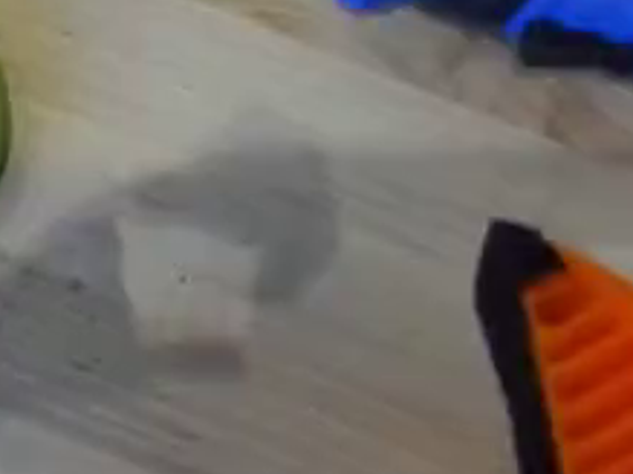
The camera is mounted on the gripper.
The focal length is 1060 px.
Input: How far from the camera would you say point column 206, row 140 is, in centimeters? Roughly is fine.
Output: Approximately 32 cm.
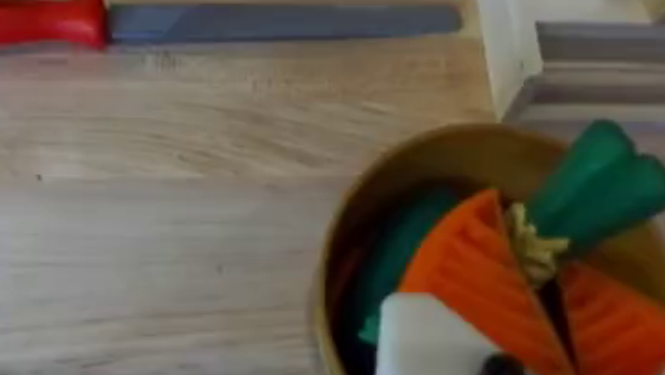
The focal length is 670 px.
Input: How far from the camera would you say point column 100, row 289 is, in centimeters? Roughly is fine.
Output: Approximately 32 cm.
